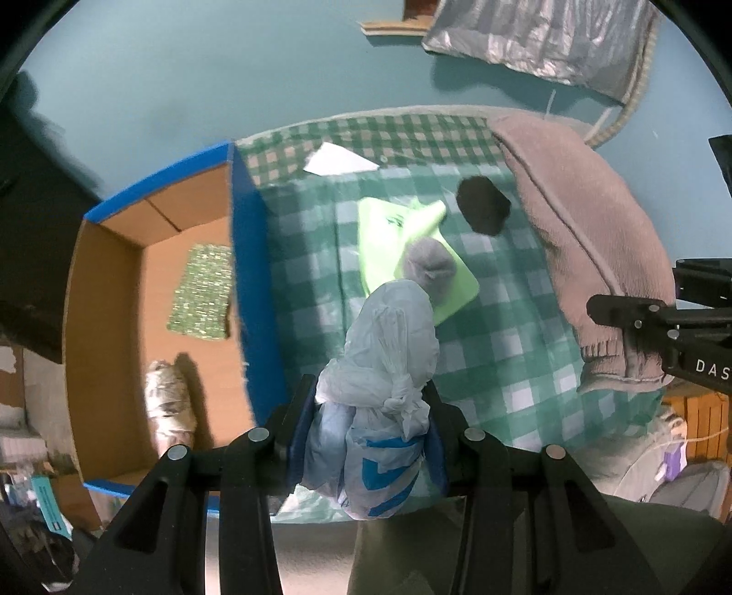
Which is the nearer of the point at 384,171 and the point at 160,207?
the point at 160,207

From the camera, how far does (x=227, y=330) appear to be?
27.3 centimetres

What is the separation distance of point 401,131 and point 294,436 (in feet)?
2.976

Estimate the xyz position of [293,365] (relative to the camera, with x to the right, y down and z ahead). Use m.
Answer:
(-0.069, 0.057, 0.266)

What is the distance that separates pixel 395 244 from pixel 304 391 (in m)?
0.216

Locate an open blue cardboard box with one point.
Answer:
[240, 284]

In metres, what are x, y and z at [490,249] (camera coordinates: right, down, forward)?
(0.148, -0.069, 0.301)

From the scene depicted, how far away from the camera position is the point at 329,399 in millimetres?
92

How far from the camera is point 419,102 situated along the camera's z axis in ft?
2.350

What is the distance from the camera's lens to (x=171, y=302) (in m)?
0.282

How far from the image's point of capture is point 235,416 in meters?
0.249

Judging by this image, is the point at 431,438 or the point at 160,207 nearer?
the point at 431,438

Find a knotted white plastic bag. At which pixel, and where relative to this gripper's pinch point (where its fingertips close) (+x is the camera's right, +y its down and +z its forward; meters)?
[389,357], offset (0.009, -0.018, -0.034)

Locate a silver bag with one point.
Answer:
[544,36]

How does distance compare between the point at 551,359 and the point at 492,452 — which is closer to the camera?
the point at 492,452

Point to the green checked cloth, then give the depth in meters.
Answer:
(503,330), 0.276 meters

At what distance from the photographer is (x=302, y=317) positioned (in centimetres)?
27.9

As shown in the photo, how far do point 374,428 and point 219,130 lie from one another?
92.2 cm

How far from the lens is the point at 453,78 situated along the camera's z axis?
0.620 metres

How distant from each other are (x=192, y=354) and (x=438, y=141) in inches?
34.35

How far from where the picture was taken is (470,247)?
30.1 cm
